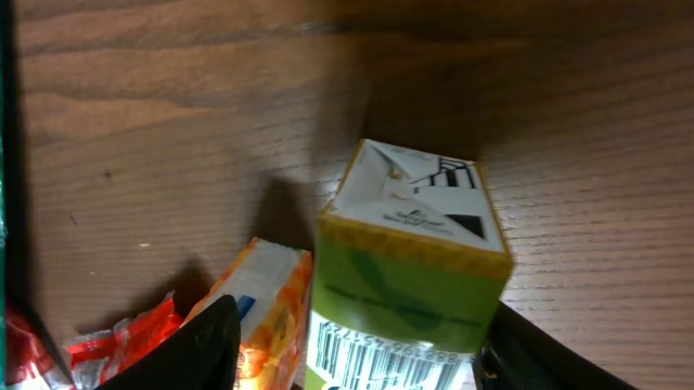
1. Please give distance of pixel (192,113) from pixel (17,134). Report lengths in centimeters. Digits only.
9
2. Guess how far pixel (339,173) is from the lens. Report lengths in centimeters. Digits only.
12
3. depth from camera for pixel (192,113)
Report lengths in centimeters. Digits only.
13
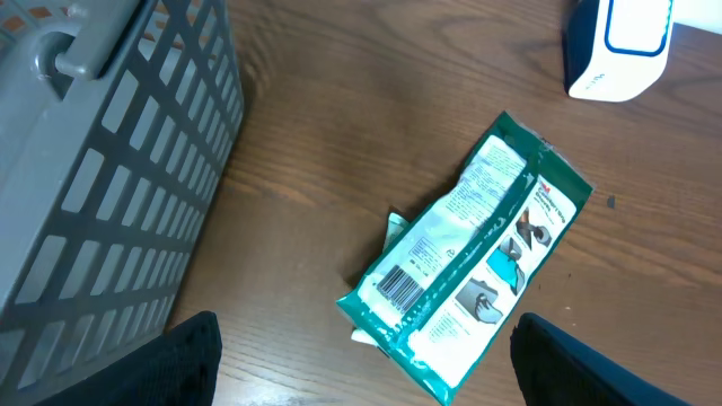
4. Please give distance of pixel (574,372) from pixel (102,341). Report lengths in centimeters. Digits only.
23
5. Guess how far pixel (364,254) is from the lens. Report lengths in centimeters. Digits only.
39
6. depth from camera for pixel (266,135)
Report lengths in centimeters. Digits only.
40
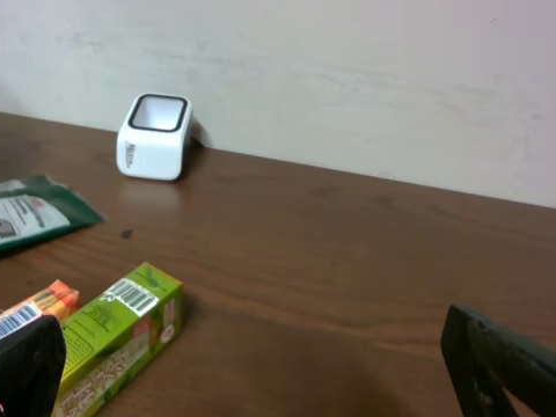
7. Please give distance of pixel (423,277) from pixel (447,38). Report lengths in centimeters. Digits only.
31
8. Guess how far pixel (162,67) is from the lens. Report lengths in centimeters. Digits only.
55
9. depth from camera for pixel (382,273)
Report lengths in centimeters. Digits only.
40
